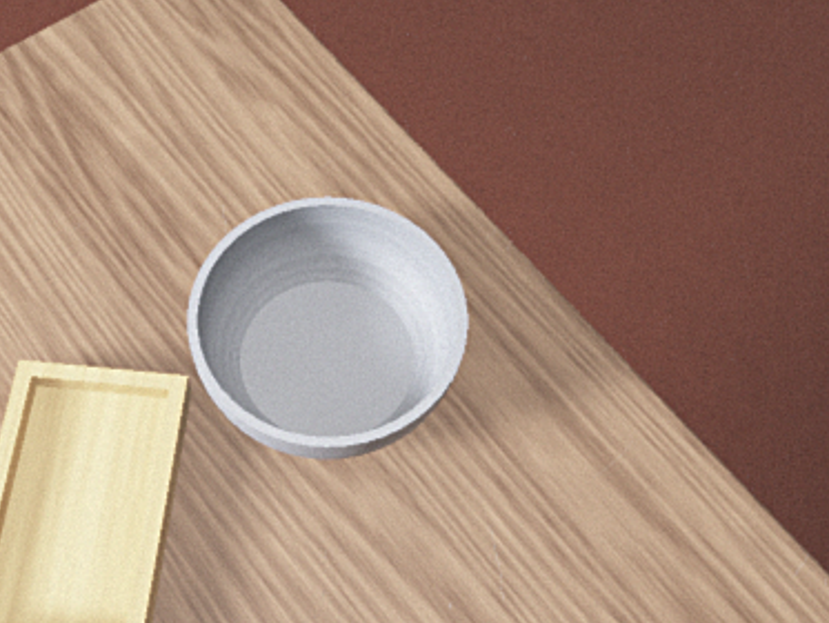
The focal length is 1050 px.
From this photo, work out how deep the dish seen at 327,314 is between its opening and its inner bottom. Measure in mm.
39
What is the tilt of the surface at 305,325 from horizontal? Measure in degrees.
0
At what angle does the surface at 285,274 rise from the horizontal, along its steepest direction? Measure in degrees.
53
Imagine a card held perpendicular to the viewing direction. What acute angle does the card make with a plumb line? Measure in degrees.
62
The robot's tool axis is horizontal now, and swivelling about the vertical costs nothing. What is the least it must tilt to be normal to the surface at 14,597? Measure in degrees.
90
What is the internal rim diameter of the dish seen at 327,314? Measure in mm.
100
